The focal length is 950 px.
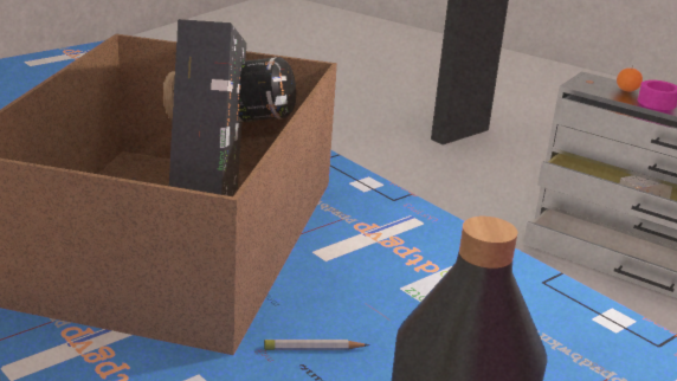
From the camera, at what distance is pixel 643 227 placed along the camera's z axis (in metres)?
2.70

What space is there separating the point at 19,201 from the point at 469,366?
1.765ft

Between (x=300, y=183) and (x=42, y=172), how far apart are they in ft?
1.04

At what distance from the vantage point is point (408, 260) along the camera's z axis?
1.10 m

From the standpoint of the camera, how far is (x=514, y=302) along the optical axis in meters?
0.53

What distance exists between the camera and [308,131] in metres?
1.09

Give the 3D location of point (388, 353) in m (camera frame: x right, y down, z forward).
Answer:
(0.050, 0.161, 0.937)

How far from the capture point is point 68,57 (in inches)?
65.00

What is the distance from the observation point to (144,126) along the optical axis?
128.5cm

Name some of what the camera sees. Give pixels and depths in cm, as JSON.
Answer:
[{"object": "pencil", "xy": [311, 344], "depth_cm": 92.6}, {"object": "box", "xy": [206, 108], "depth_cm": 92.3}]

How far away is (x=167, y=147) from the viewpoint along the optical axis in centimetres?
129.2

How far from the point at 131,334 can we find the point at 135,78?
443mm

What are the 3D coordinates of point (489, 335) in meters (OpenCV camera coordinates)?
(0.082, 0.079, 0.520)

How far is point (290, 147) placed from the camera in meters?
1.01
